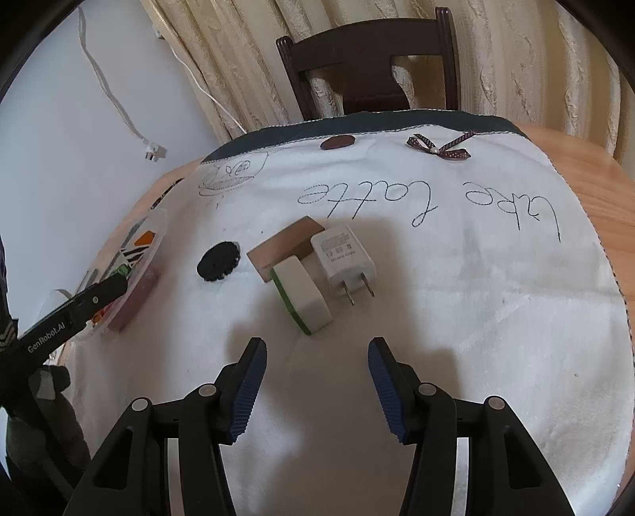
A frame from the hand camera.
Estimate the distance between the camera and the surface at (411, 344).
5 inches, roughly.
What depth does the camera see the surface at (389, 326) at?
Its depth is about 5 inches.
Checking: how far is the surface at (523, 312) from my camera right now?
Somewhere near 4 inches.
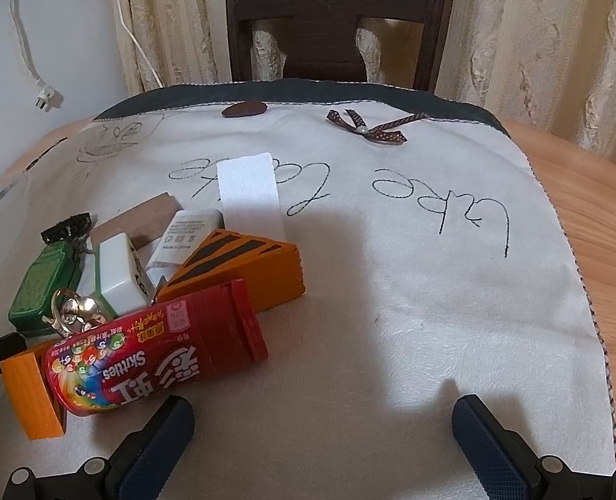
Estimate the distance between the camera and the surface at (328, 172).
8 inches, roughly.
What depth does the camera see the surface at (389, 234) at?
Its depth is about 6 inches.
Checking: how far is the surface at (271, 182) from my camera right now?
Somewhere near 6 inches.
